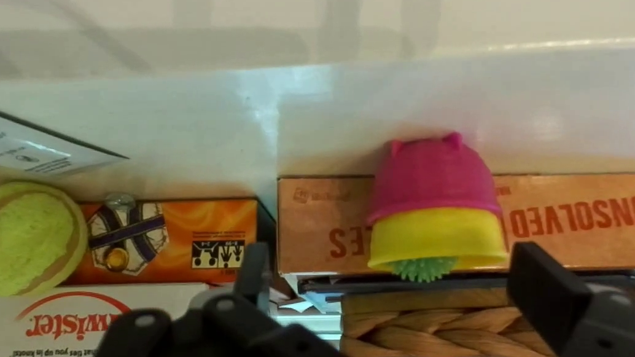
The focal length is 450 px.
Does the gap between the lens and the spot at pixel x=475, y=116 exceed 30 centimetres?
No.
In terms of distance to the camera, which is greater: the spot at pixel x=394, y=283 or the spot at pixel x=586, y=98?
The spot at pixel x=394, y=283.
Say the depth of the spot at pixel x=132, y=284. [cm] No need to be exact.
27 centimetres.
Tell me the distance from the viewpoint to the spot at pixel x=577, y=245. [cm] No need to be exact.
24 centimetres.
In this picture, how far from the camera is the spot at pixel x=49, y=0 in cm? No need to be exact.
16 centimetres.
